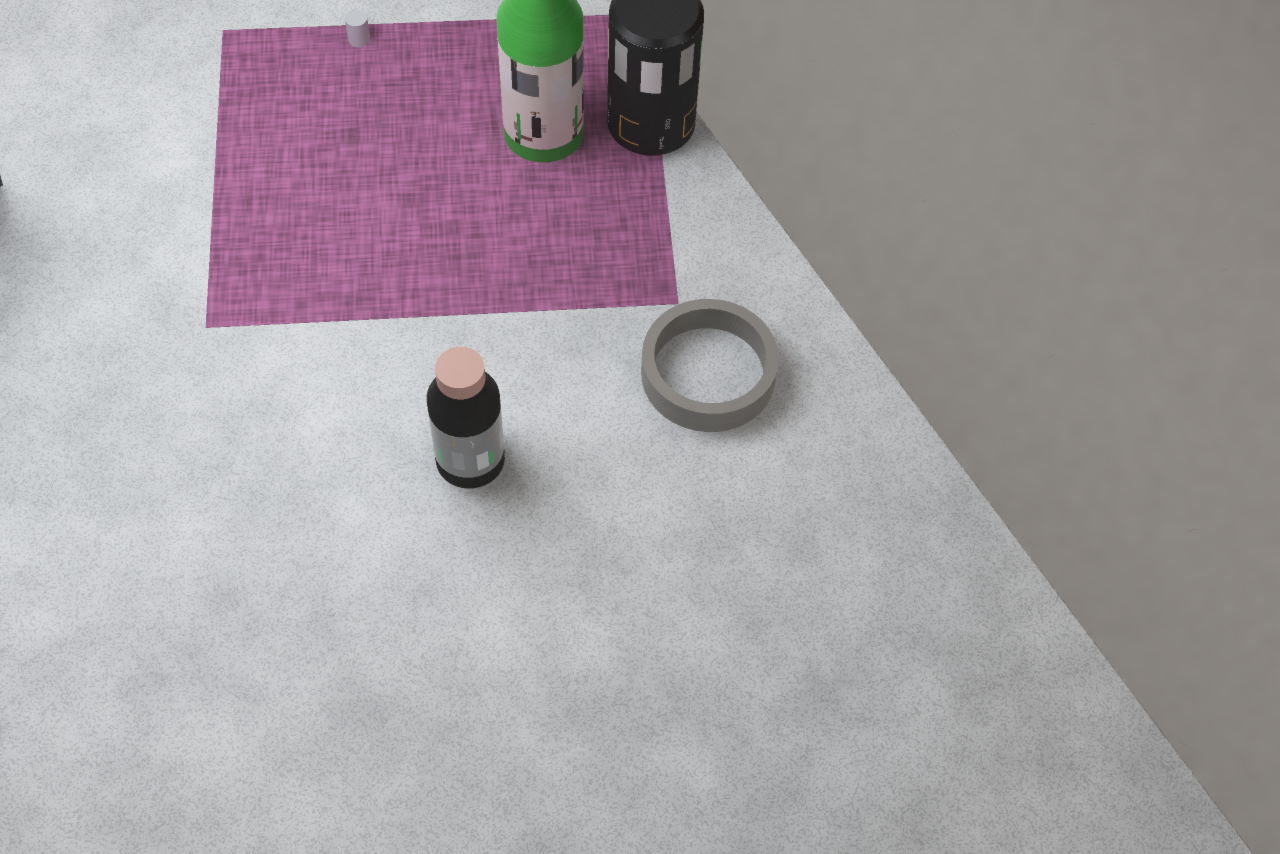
<question>What distance separates the cap at (357, 28) from the surface at (670, 327)? [centimetres] Answer in a sentence.</question>
<answer>It's about 35.5 centimetres.</answer>
<question>How far from the camera would you say the bottle at (465, 419) is? [centimetres] Answer in a sentence.</question>
<answer>Its depth is about 106.5 centimetres.</answer>
<question>How far is the bottle at (465, 419) from the can at (653, 73)? [centimetres] Answer in a sentence.</question>
<answer>It's about 30.1 centimetres.</answer>
